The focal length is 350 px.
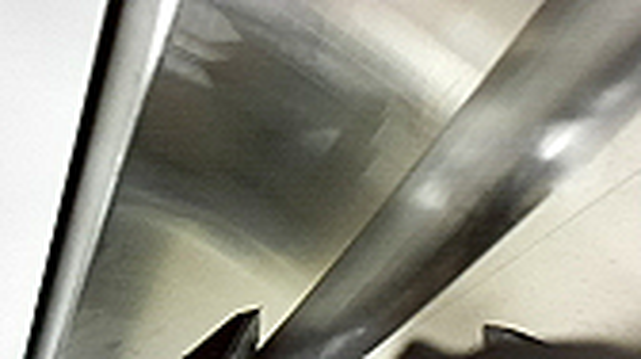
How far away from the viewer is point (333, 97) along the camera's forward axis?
143 mm

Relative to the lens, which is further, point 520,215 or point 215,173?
point 215,173

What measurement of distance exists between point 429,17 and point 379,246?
94 millimetres

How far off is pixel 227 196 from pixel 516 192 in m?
0.130

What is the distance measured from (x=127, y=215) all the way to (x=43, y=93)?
6.3cm

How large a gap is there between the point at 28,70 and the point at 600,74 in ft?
0.651

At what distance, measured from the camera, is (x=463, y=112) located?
141mm

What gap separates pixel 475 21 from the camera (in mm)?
120

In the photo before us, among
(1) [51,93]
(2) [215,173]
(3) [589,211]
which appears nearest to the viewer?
(1) [51,93]

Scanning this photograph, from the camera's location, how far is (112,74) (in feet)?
0.438

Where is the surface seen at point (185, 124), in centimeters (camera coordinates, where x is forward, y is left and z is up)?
(14.0, 5.5, 2.3)

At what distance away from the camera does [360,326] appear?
13.0 centimetres

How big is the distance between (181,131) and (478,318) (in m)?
0.921

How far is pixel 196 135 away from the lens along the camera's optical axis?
0.481ft

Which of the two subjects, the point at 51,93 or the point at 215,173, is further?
the point at 215,173

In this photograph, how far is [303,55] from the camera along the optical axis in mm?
127

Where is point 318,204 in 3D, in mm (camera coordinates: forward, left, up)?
(189, 1, -14)

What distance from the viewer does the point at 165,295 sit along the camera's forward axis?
243 mm

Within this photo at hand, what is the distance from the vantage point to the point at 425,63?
132mm

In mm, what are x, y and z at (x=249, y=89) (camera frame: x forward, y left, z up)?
(134, 27, 35)

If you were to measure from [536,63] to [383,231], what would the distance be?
0.302 feet

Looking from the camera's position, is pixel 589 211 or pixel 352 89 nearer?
pixel 352 89

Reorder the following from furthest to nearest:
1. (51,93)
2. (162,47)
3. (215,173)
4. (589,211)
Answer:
1. (589,211)
2. (215,173)
3. (51,93)
4. (162,47)
